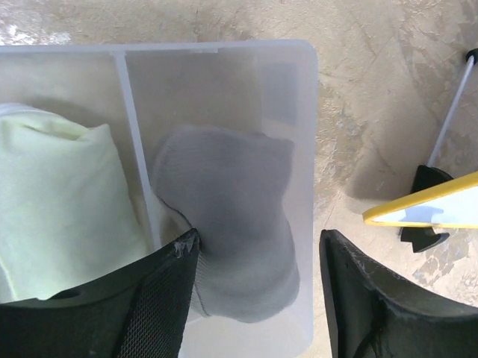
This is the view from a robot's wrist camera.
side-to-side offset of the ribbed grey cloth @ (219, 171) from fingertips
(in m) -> left: 0.021 metres
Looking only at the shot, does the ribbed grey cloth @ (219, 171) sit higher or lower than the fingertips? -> higher
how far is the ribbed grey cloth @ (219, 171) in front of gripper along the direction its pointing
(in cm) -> about 2.2 centimetres
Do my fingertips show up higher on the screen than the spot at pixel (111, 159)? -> no
